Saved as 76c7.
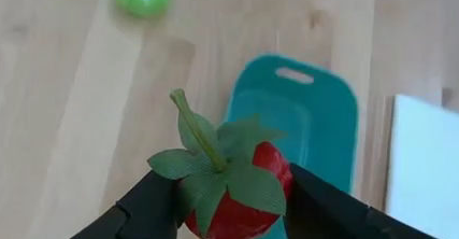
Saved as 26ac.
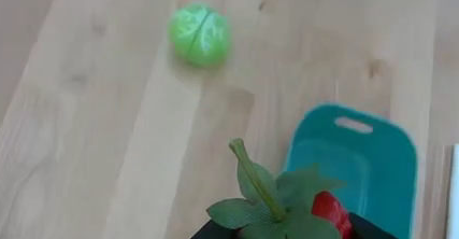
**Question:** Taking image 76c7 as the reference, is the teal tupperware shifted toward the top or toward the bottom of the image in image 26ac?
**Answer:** toward the bottom

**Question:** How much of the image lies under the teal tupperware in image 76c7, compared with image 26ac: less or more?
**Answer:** more

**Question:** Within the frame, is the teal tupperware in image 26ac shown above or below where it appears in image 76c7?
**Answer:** below

